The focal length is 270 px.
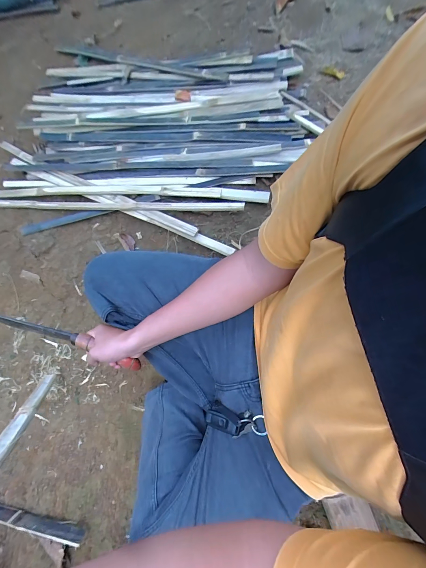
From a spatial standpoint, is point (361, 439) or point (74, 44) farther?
point (74, 44)

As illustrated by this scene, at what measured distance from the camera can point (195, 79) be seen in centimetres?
114.4

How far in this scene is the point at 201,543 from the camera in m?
0.236

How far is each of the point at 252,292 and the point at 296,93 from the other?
3.368 feet

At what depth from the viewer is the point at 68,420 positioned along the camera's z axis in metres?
0.712

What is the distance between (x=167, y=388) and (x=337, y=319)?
0.495 m

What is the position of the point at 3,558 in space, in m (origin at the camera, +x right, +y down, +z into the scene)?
(-0.533, 0.700, 0.585)

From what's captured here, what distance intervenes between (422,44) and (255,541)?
16.40 inches

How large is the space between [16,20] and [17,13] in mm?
38

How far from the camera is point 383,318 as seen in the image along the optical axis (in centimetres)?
18.4

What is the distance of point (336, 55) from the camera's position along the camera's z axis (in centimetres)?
122.4

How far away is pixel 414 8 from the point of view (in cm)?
132.4

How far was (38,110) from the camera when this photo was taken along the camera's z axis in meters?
1.129

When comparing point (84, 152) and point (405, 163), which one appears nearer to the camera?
point (405, 163)

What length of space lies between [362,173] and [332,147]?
0.054m

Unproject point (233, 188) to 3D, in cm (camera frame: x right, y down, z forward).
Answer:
(6.0, -30.9, 93.6)

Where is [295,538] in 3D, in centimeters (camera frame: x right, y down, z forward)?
(7.3, 23.1, 22.7)

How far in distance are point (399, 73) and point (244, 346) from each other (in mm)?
385

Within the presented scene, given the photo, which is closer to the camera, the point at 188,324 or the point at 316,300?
the point at 316,300

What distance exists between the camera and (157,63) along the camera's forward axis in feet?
3.993

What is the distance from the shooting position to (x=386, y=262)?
0.189 metres

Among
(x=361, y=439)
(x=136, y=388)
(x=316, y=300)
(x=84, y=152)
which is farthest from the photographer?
(x=84, y=152)

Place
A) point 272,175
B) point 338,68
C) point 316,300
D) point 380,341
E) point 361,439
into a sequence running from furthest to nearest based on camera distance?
1. point 338,68
2. point 272,175
3. point 316,300
4. point 361,439
5. point 380,341
